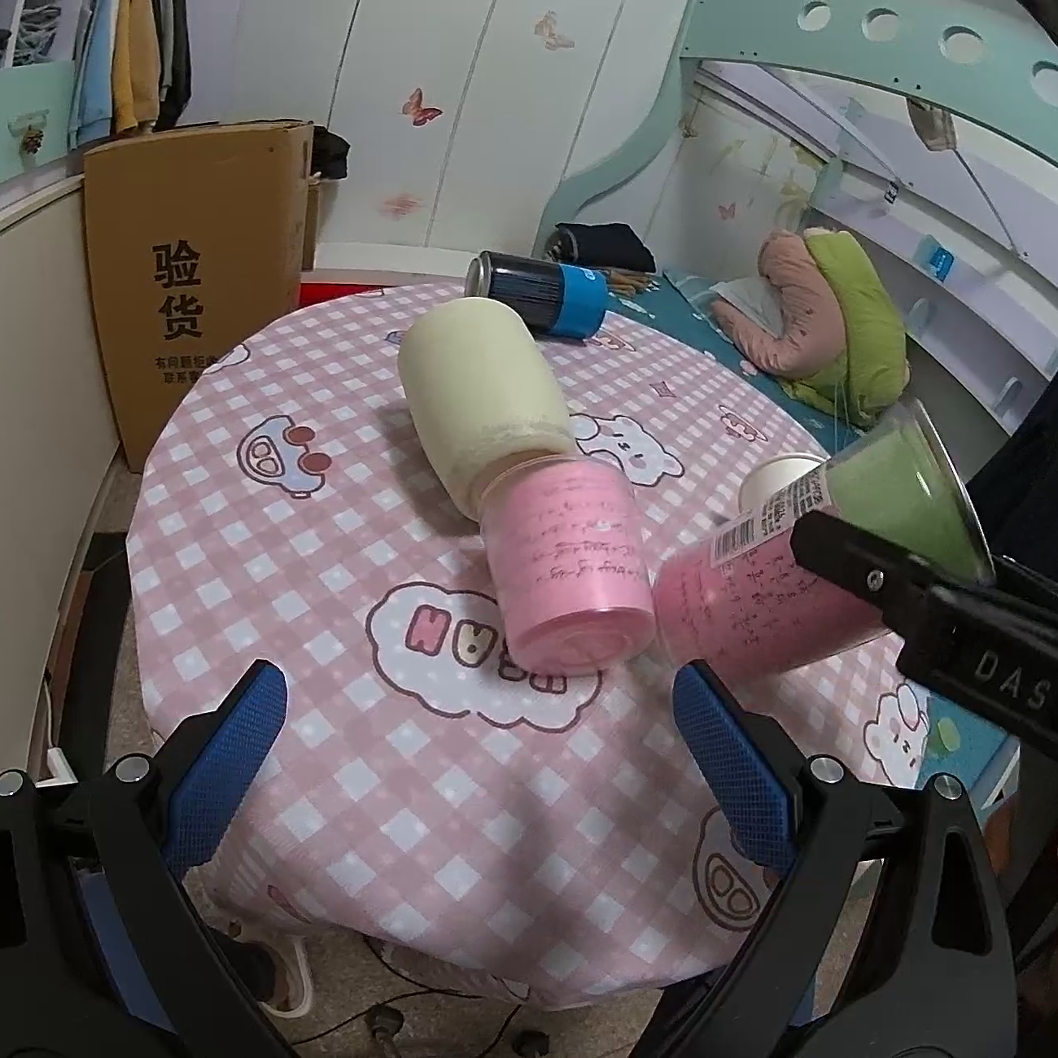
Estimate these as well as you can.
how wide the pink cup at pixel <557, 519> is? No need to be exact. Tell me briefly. 6 centimeters wide.
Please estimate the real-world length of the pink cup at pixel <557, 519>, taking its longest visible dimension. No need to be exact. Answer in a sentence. My estimate is 9 centimeters.
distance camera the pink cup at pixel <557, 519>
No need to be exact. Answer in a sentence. The depth is 19 centimeters.
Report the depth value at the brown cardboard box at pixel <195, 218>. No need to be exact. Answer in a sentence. It's 69 centimeters away.
